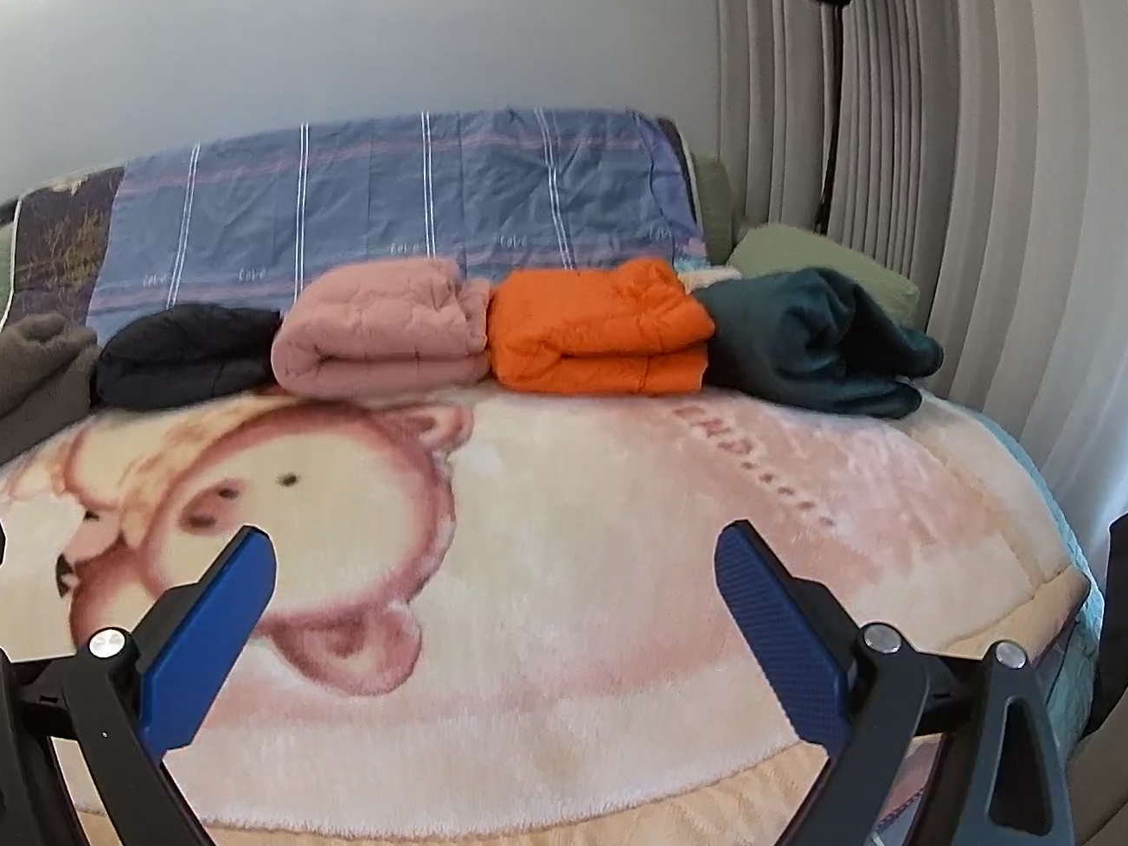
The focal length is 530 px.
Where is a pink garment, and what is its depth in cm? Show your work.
Location: (383, 327)
Endpoints: (276, 336), (486, 318)
Apparent span = sqrt((486 - 276)^2 + (336 - 318)^2) = 211 px
True span ≈ 20.8 cm
Distance from the camera = focal length * true span / apparent span = 530 * 20.8 / 211 = 52.2 cm
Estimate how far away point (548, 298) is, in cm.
55.6
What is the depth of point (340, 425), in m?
0.459
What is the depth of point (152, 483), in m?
0.373
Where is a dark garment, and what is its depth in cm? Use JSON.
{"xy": [801, 339], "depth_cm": 43.0}
